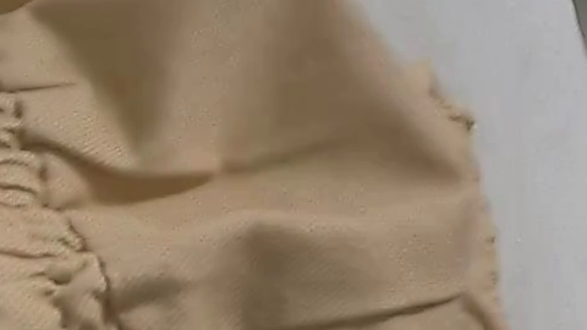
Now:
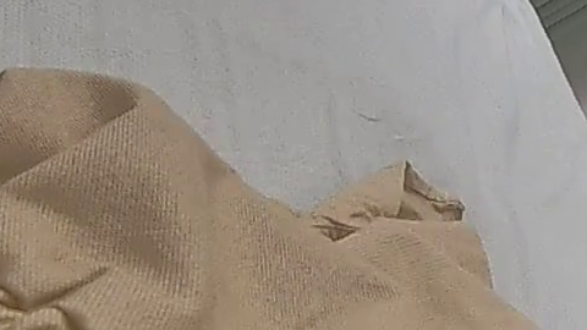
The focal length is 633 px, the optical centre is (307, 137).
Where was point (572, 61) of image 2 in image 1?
[585, 15]
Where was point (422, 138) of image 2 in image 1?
[445, 48]
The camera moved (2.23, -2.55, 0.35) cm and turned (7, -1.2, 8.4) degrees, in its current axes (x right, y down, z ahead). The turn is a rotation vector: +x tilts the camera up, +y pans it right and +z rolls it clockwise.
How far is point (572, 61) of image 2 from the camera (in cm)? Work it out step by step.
In image 1: (585, 15)
Lens distortion: too large to triangulate
Depth ≈ 204.4 cm
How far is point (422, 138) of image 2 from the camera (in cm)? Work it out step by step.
In image 1: (445, 48)
Lens distortion: small
Corrected for the turn = (445, 48) rotated by (-7, 1.2, -8.4) degrees = (448, 105)
Disparity in y = 105 - 138 = -33 px
Pixels from centre = 105 - 137 = -32 px
Depth = (focal length * move down - pixels from centre * move ahead) / disparity = (633 * (-2.55) - (-32) * 0.35) / (-33) = (-1614.15 - (-11.2)) / (-33) = -1602.95 / (-33) = 48.6 cm
